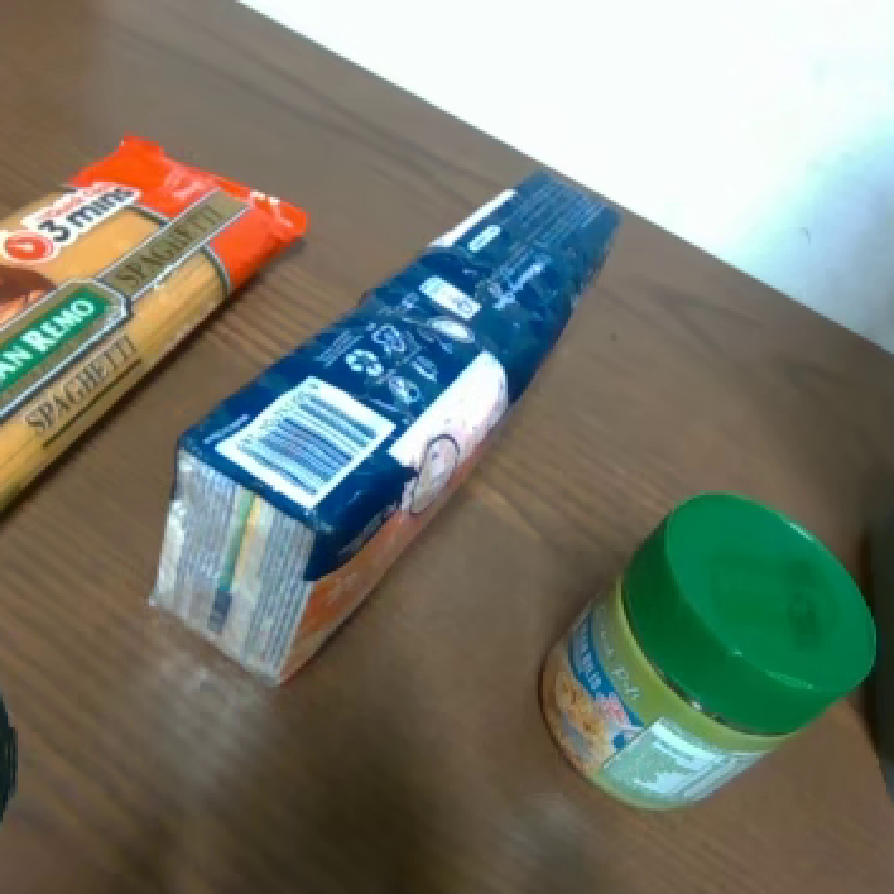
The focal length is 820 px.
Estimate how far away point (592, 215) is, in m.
0.39
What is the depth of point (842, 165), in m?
0.51
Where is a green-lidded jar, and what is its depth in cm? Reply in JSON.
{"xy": [700, 662], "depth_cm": 21.5}
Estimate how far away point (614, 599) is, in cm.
24.3
